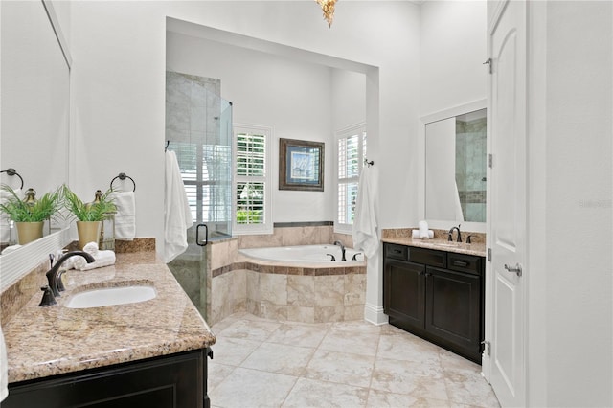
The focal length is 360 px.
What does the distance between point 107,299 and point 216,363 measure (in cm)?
133

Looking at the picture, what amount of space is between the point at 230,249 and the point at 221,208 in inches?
18.0

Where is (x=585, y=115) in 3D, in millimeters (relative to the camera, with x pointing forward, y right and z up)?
(1379, 1076, 342)

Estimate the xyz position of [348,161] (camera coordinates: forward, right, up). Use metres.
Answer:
(5.12, 0.60, 0.61)

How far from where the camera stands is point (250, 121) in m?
4.80

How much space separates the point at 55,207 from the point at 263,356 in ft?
5.97

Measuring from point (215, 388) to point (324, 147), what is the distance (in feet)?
12.3

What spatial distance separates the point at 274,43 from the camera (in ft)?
10.3

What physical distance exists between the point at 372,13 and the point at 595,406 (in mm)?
3528

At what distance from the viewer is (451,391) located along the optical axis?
2299 mm

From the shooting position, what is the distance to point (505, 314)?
203 cm

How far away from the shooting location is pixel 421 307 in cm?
314

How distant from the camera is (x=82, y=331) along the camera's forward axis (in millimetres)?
1023

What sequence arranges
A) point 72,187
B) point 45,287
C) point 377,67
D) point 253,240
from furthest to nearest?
1. point 253,240
2. point 377,67
3. point 72,187
4. point 45,287

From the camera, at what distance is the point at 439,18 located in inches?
144

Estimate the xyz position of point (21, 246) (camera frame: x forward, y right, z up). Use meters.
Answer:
(1.31, -1.05, -0.16)

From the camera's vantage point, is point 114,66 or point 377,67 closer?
point 114,66

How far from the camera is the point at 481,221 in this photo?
10.6ft

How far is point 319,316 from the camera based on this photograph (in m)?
3.60

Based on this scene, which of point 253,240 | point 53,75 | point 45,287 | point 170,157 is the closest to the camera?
point 45,287

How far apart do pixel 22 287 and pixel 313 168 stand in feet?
14.0

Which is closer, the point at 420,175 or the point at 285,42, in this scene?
the point at 285,42

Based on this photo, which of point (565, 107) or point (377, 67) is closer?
point (565, 107)
